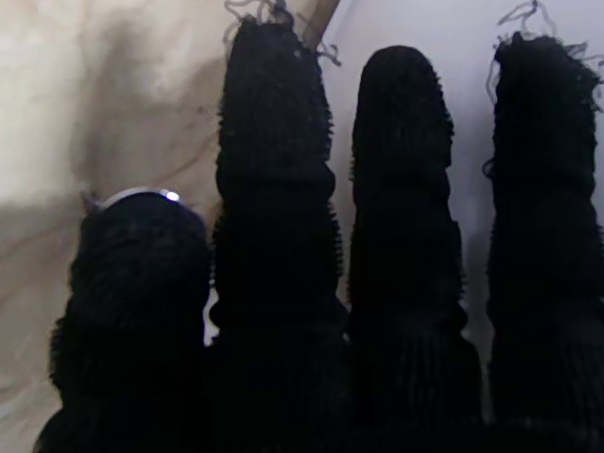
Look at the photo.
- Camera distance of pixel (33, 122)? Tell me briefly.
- Pixel (33, 122) appears at a camera distance of 10.1 cm.
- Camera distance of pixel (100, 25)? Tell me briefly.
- Pixel (100, 25) appears at a camera distance of 10.0 cm.
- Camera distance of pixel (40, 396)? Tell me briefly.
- Pixel (40, 396) appears at a camera distance of 14.7 cm.
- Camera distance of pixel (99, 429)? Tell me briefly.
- Pixel (99, 429) appears at a camera distance of 8.3 cm.
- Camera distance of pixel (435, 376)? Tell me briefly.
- Pixel (435, 376) appears at a camera distance of 9.3 cm.
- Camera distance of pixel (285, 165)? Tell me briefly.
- Pixel (285, 165) appears at a camera distance of 9.5 cm.
